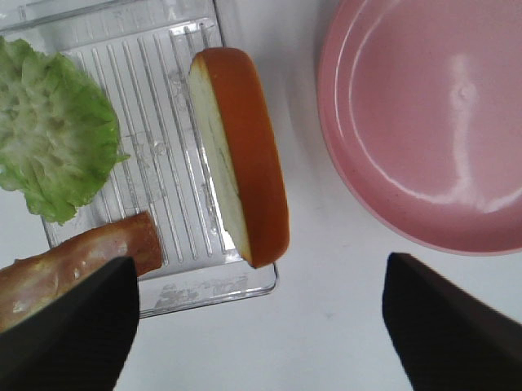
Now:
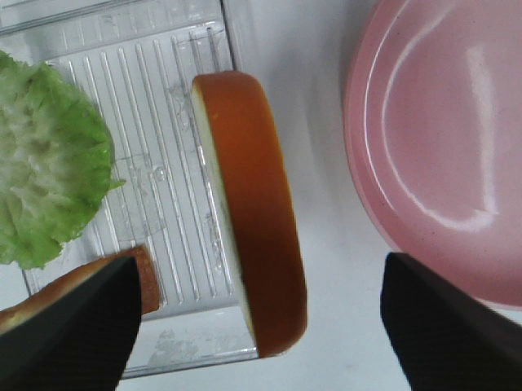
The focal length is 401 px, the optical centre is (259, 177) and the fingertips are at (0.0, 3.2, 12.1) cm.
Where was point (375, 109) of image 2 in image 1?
[344, 90]
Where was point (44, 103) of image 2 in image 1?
[58, 87]
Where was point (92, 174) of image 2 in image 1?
[101, 149]
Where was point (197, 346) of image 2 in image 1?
[197, 292]
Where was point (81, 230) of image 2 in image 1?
[91, 198]
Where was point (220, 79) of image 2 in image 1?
[219, 51]
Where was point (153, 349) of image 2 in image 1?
[158, 296]
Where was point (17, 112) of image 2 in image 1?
[37, 93]
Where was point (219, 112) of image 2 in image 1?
[220, 73]
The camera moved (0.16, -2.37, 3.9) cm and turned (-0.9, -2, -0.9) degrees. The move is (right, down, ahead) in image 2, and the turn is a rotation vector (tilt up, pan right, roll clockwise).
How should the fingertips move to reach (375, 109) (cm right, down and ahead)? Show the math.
Same point in image 1: (344, 90)
Lens distortion: small
Without the rotation = (344, 90) rotated by (0.9, 2, 0.9) degrees = (360, 84)
Disparity in y = 84 - 109 = -25 px
Pixels from centre = 84 - 177 = -93 px
Depth = (focal length × move down - pixels from centre × move ahead) / disparity = (401 × (-2.37) - (-93) × 3.9) / (-25) = (-950.37 - (-362.7)) / (-25) = -587.67 / (-25) = 23.5 cm
Right of the camera = (x - centre x) × depth / focal length = (375 - 259) × 23.5 / 401 = 6.8 cm
Down from the camera = (y - centre y) × depth / focal length = (109 - 177) × 23.5 / 401 = -4.0 cm
From the fingertips = (right, down, depth) - fingertips = (6.8, -4.0, 23.5) - (0.0, 3.2, 12.1) = (6.8, -7.2, 11.4) cm
Would closing now pinch that exact spot? no
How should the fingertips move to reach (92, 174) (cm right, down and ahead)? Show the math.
Same point in image 1: (101, 149)
Lens distortion: small
Without the rotation = (101, 149) rotated by (0.9, 2, 0.9) degrees = (117, 141)
Disparity in y = 141 - 174 = -33 px
Pixels from centre = 141 - 177 = -36 px
Depth = (focal length × move down - pixels from centre × move ahead) / disparity = (401 × (-2.37) - (-36) × 3.9) / (-33) = (-950.37 - (-140.4)) / (-33) = -809.97 / (-33) = 24.5 cm
Right of the camera = (x - centre x) × depth / focal length = (92 - 259) × 24.5 / 401 = -10.2 cm
Down from the camera = (y - centre y) × depth / focal length = (174 - 177) × 24.5 / 401 = -0.2 cm
From the fingertips = (right, down, depth) - fingertips = (-10.2, -0.2, 24.5) - (0.0, 3.2, 12.1) = (-10.2, -3.4, 12.4) cm
Would closing now pinch that exact spot? no
